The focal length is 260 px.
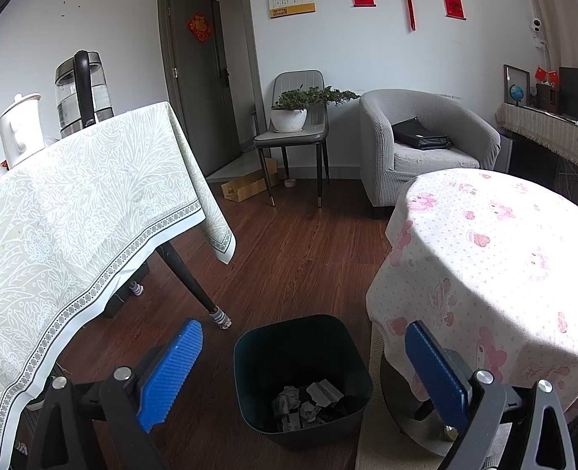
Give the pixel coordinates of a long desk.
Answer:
(574, 139)

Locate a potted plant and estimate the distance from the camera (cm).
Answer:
[293,115], 136.0 cm

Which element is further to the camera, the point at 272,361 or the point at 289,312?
the point at 289,312

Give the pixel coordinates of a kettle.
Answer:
(82,92)

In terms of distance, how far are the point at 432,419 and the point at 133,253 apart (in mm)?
685

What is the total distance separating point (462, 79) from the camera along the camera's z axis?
3.852 ft

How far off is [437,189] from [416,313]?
21.8cm

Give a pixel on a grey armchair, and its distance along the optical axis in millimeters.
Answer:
(434, 159), 1019 millimeters

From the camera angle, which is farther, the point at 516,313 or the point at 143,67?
the point at 143,67

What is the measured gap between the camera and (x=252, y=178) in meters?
1.850

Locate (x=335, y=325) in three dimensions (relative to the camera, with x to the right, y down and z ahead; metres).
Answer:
(0.091, 0.176, 0.474)

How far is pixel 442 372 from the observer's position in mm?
66

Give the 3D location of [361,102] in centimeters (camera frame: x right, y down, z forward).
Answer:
(37.4, -70.7, 118.6)

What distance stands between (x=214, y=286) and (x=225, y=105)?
2242 millimetres

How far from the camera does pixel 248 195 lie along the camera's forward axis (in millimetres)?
1748

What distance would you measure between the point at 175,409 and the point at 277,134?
1402 mm

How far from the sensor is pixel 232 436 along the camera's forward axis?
0.498 meters

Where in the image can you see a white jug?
[17, 127]

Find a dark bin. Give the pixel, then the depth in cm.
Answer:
[304,379], 59.4 cm

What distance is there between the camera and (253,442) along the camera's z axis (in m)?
0.481

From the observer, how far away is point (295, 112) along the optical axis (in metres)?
1.348

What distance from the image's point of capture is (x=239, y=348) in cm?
45.1

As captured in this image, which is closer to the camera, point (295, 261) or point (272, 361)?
point (272, 361)
